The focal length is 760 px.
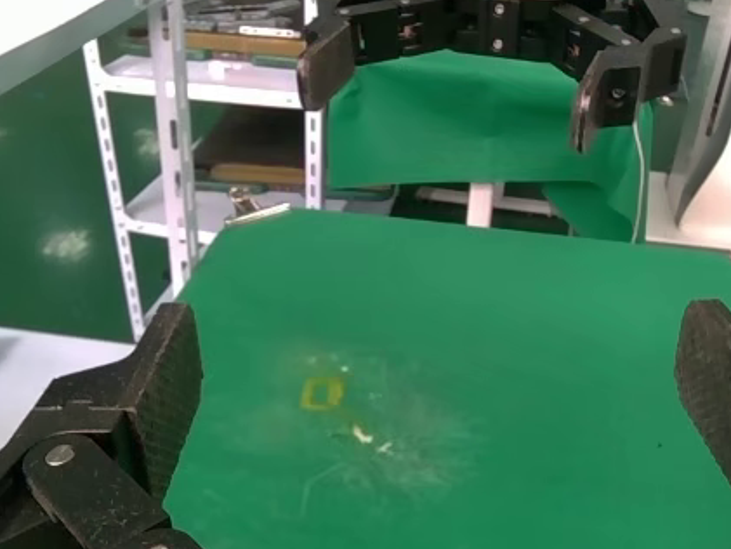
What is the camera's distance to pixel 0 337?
79.6cm

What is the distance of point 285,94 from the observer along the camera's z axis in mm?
1436

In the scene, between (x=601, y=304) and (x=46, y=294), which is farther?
(x=46, y=294)

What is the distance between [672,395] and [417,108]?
2.877ft

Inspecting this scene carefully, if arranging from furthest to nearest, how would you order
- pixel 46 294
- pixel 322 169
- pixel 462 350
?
pixel 46 294, pixel 322 169, pixel 462 350

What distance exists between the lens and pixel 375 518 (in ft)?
1.632

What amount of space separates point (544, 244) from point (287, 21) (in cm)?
100.8

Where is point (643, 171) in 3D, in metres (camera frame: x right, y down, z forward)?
(0.486, -0.181, 1.306)

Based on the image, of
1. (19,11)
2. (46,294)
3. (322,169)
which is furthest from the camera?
(46,294)

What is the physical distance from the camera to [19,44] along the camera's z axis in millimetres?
405

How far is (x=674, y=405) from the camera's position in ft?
1.963

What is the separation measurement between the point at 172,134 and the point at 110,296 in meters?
1.567

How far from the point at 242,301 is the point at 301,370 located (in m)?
0.109

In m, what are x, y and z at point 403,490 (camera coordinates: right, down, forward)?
(0.026, 0.148, 0.517)

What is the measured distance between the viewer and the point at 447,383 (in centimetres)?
60.8

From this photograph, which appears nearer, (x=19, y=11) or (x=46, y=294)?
(x=19, y=11)

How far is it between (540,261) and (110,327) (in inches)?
59.10

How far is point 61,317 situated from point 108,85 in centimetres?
79.1

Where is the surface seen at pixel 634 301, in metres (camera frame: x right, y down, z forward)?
(0.258, 0.026, 0.717)

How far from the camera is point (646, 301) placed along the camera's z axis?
71.8 centimetres

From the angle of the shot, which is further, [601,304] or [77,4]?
[601,304]

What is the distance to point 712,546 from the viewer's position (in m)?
0.490

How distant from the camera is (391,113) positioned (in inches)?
54.51
